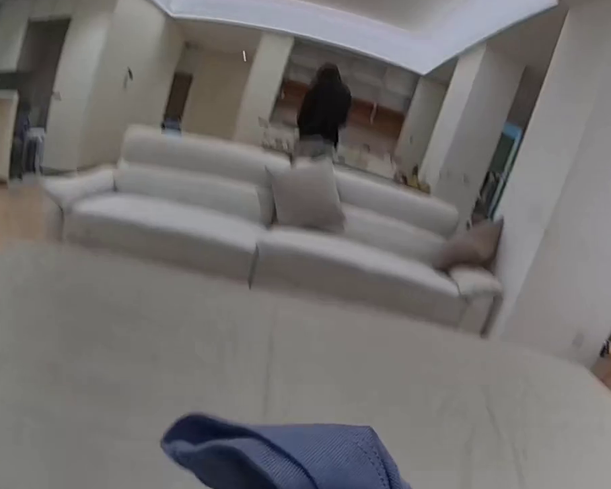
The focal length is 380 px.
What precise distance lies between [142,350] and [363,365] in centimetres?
44.2

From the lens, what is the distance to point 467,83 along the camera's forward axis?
11.718 feet

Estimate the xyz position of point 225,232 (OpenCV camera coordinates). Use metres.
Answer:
(-0.424, -0.076, 2.047)

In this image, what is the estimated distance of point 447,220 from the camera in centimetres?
247.6

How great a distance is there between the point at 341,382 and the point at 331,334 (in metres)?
0.199

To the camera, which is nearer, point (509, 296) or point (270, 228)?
point (509, 296)

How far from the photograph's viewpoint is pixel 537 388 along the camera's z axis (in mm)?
816

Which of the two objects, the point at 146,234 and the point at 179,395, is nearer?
the point at 179,395

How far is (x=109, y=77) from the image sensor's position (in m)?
4.380

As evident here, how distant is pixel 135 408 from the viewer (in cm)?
50.0

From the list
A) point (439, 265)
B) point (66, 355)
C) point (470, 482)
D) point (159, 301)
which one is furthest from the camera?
point (439, 265)

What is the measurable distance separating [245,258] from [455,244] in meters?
1.196

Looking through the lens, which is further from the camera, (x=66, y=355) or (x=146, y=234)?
(x=146, y=234)

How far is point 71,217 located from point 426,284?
198.3 centimetres

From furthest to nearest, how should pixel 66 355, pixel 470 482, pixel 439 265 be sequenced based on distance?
pixel 439 265 > pixel 66 355 > pixel 470 482

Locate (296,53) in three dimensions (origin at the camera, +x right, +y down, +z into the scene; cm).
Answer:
(-25.1, -287.0, 542.9)

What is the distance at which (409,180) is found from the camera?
4.006 metres

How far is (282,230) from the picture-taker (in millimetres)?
2280

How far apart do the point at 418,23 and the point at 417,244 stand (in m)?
3.249

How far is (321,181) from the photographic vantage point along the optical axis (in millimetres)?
2389

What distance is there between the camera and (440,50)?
14.554ft

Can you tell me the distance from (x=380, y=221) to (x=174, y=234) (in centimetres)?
126.4

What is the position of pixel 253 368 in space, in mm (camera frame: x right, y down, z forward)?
(-99, 218, 667)
